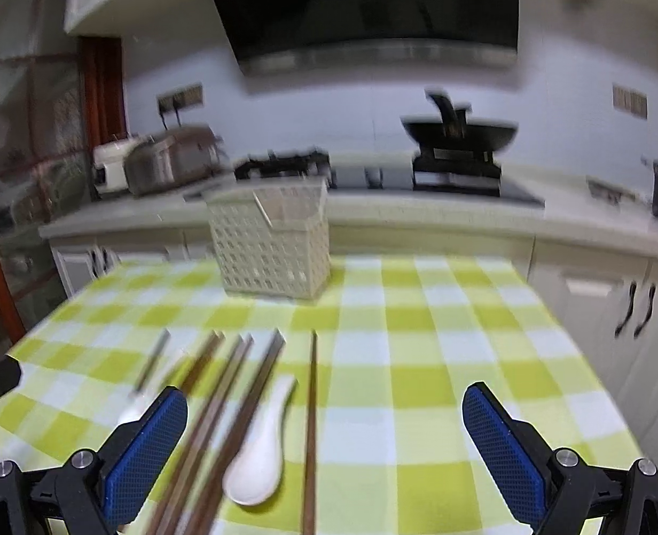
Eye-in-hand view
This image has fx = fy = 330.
depth of point x=412, y=450
(A) 3.9 inches
(B) 8.4 inches
(C) 5.7 inches
(D) 12.4 inches
B
In this picture, how far from the camera is the green-and-white checked tablecloth near x=430, y=398?
(A) 10.3 inches
(B) 37.8 inches
(C) 5.4 inches
(D) 19.7 inches
A
I wonder if point x=333, y=246 is further away from the camera than the cream lattice utensil basket near x=269, y=238.
(A) Yes
(B) No
A
In this photo, does the black wok near x=459, y=134 lie less than 20 inches from the point the shot was taken from?
(A) No
(B) Yes
A
Which is closer to where the photo was taken from, point x=188, y=97 or the lone chopstick near x=310, y=451?
(A) point x=188, y=97
(B) the lone chopstick near x=310, y=451
B
